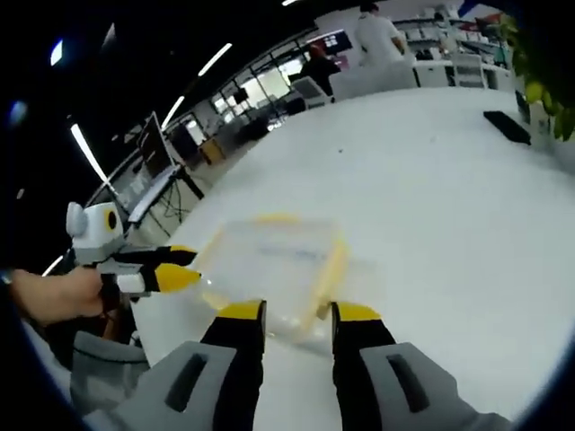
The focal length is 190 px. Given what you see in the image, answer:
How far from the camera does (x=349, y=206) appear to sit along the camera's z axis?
0.880 ft

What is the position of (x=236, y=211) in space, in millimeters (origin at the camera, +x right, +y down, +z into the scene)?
(-135, -15, 423)

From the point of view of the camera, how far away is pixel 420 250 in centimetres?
17.0

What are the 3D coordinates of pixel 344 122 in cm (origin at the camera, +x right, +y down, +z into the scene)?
(15.8, -30.8, 54.6)

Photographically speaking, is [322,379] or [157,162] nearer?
[322,379]

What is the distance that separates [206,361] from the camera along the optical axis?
49 mm

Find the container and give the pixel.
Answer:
(273, 269)

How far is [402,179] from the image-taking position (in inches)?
10.04

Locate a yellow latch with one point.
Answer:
(325, 273)

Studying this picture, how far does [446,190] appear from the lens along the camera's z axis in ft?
0.65

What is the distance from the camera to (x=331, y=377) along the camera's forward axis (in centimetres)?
12.3

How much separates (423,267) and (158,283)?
0.875 ft

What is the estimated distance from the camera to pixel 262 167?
55.5cm

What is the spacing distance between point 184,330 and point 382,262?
307mm

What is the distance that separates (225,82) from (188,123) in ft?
5.22

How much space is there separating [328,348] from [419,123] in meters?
0.49

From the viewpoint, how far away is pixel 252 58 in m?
3.85

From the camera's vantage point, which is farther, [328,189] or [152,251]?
[328,189]

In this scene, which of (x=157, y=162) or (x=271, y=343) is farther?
(x=157, y=162)
